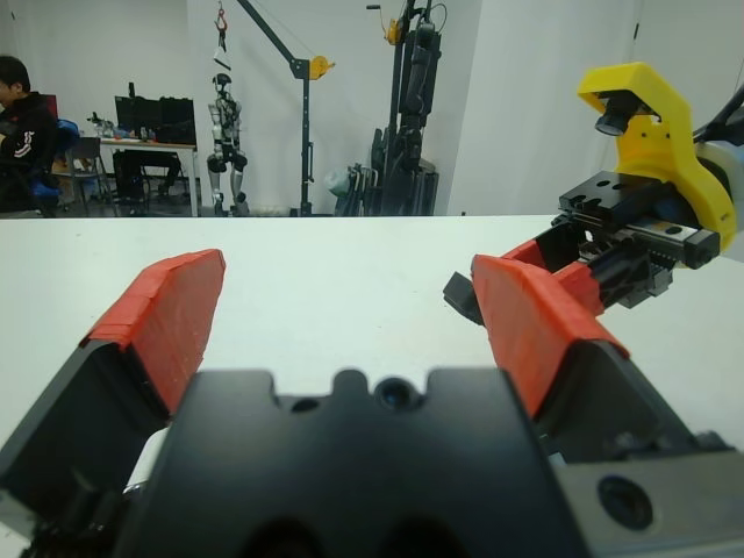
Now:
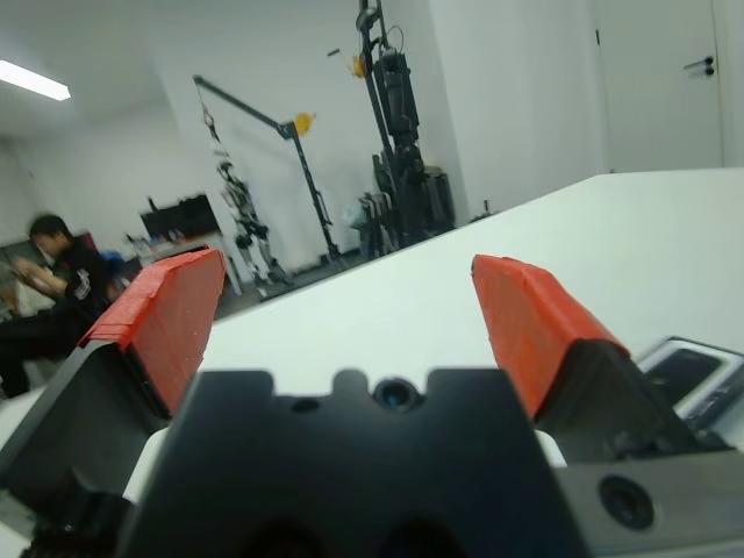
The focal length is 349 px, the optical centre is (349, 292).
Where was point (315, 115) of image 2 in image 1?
[334, 64]
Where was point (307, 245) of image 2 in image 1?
[281, 193]
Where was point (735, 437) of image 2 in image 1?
hidden
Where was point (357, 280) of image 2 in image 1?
[313, 228]
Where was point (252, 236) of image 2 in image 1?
[228, 163]
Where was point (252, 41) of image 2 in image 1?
out of view
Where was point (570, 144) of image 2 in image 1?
[556, 189]
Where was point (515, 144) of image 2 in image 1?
[509, 170]
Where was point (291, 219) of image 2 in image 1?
[274, 161]
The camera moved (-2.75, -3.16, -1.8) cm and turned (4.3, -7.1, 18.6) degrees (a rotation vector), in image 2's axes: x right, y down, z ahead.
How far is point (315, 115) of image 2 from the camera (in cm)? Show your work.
In image 1: (334, 64)
Lens distortion: small
Without the rotation = (334, 64) rotated by (-4.3, 7.1, -18.6) degrees = (312, 110)
Shift in y = 110 − 115 = -5 px, too small to triangulate
Estimated depth ≈ 296.6 cm
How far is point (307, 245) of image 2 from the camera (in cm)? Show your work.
In image 1: (281, 193)
Lens distortion: small
Without the rotation = (281, 193) rotated by (-4.3, 7.1, -18.6) degrees = (302, 241)
Shift in x = 302 − 307 = -5 px, too small to triangulate
Estimated depth ≈ 317.2 cm
